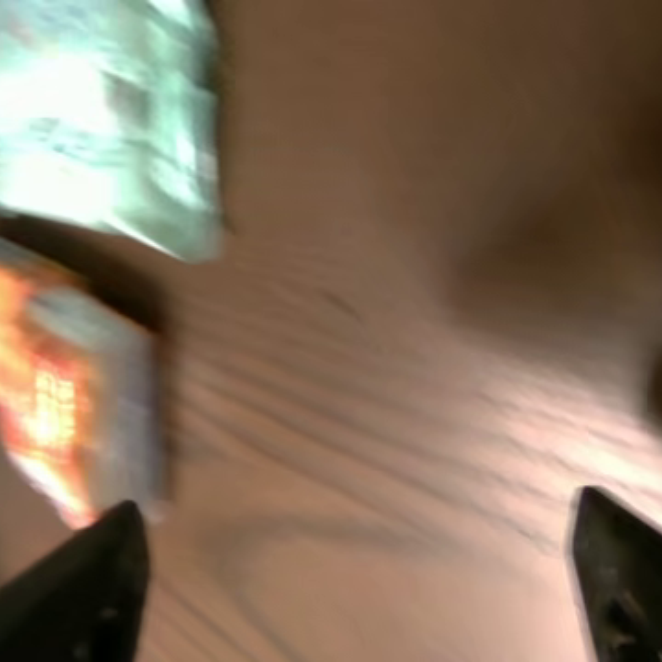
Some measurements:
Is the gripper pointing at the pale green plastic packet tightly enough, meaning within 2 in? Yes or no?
No.
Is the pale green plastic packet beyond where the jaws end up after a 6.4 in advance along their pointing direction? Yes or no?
No.
